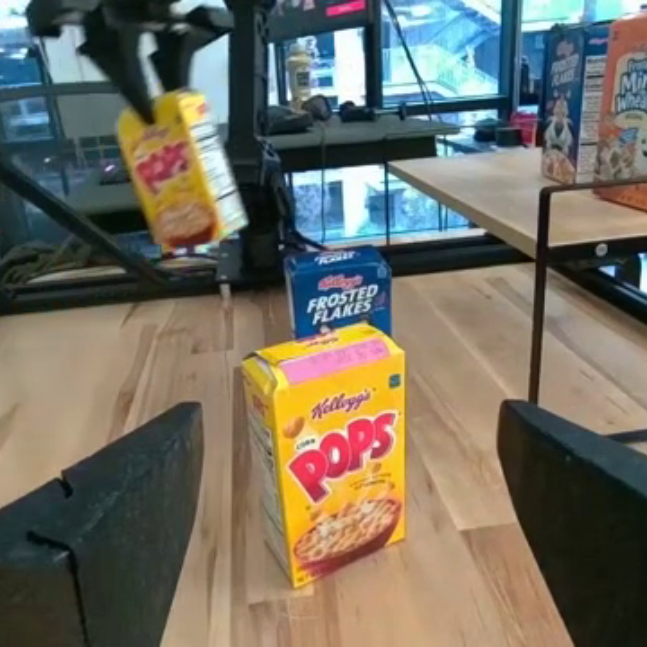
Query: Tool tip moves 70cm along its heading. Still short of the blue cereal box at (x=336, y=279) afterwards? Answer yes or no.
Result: no
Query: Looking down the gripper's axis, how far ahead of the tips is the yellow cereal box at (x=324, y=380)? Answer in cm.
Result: 14.9cm
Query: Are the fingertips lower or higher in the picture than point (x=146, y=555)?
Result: higher
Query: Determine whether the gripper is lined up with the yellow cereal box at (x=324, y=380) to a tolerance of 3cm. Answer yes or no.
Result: no
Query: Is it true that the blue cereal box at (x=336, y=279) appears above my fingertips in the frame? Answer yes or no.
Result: yes
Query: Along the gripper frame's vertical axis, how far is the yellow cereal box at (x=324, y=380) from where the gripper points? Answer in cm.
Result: down by 6.4cm
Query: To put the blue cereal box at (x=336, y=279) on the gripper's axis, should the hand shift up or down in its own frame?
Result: down
